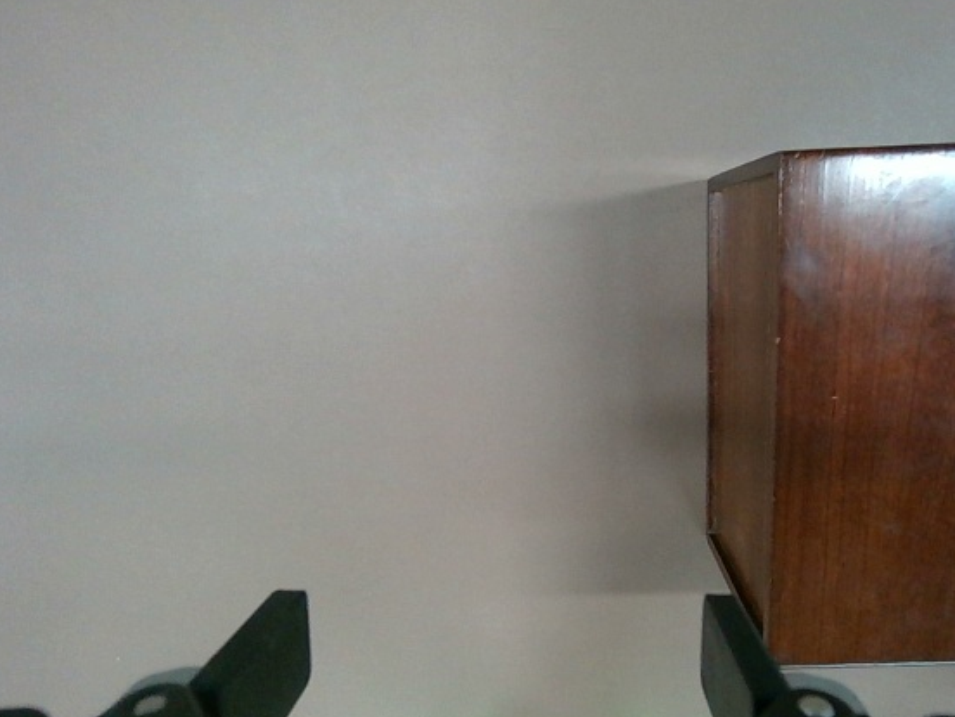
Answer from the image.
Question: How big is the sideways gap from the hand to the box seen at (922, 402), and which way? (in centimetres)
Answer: Right by 25 cm

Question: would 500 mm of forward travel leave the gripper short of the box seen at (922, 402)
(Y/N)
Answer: N

